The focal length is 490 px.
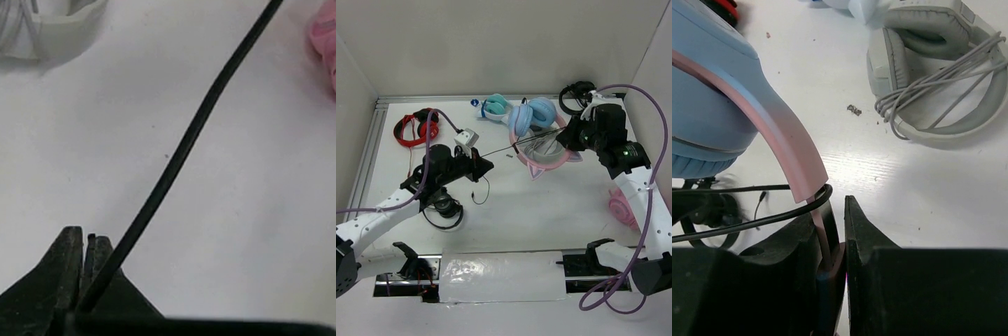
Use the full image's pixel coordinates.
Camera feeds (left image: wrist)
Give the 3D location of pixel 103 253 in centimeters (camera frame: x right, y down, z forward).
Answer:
(-1.6, 2.2, 12.1)

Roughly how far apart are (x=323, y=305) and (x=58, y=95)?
29.7 centimetres

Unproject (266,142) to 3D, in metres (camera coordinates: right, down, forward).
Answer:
(0.095, -0.025, 0.498)

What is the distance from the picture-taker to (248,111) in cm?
50.4

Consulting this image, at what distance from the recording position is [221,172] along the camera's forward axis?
0.455m

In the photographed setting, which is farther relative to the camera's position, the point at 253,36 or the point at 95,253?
the point at 253,36

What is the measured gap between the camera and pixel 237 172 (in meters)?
0.464

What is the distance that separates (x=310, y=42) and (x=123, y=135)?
296 millimetres

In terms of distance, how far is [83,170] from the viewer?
1.276 ft

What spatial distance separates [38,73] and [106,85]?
0.203ft

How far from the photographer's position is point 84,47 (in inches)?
17.39

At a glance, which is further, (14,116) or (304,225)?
(304,225)

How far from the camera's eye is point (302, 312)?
432mm

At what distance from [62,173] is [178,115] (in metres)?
0.134

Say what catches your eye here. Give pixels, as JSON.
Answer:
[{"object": "thin black cable", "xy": [204, 111]}]

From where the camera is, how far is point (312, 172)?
1.671 feet

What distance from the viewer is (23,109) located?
0.387m

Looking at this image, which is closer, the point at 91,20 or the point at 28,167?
the point at 28,167
